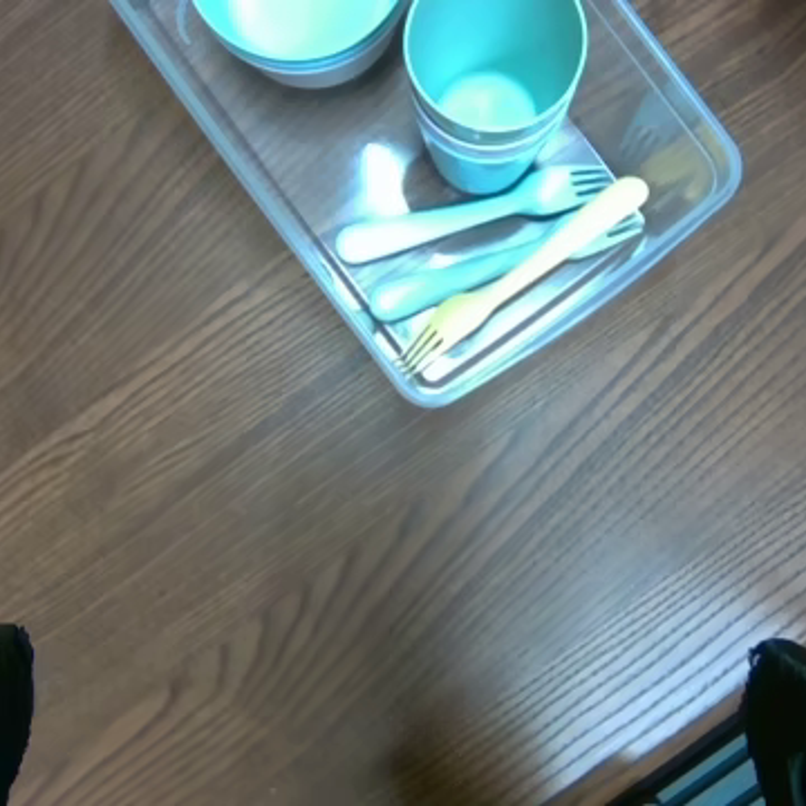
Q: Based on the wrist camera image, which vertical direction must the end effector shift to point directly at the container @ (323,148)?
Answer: up
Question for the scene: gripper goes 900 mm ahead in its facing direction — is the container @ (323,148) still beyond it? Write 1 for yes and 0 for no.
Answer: 0
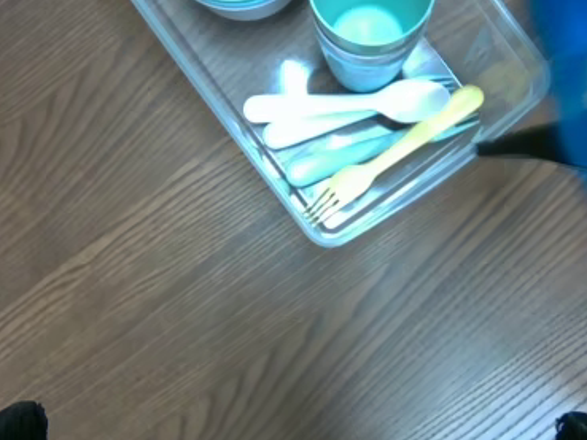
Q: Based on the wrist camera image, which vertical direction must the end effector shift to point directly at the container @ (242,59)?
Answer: up
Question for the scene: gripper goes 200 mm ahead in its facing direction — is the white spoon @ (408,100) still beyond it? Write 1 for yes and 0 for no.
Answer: 1
